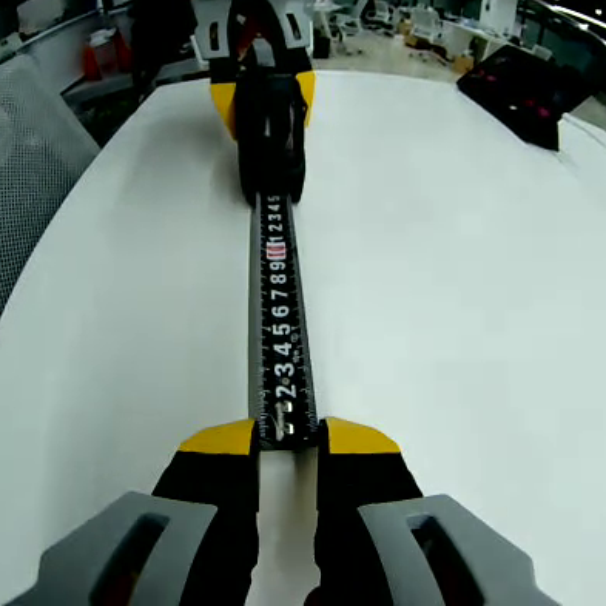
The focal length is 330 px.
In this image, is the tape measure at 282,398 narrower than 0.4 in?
No.
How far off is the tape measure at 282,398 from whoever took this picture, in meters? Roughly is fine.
0.12
